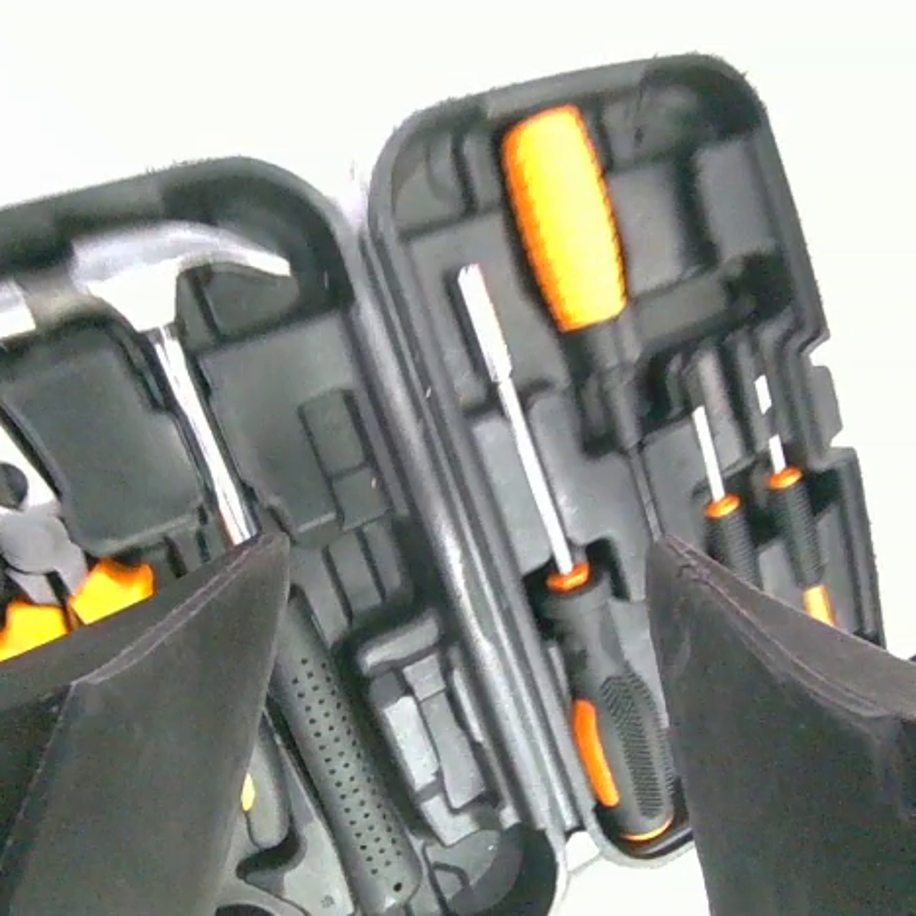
Is the left half of the image free of the hammer at (122, 271)?
=> no
Suppose a robot must pull the hammer at (122, 271), not push it, so it ends up further off-centre in the image. Which side of the hammer at (122, 271) should the gripper hold, left or right?
=> left
If they were exactly equal in size, which would fill more of the frame: the pliers at (14, 503) or the thin screwdriver at (787, 490)?
=> the pliers
If the robot visits the pliers at (14, 503) first and then the thin screwdriver at (787, 490), which way does it travel between them, left or right?
=> right
In the camera view, does sliding the thin screwdriver at (787, 490) toward the pliers at (14, 503) mean moving it left or right?
=> left
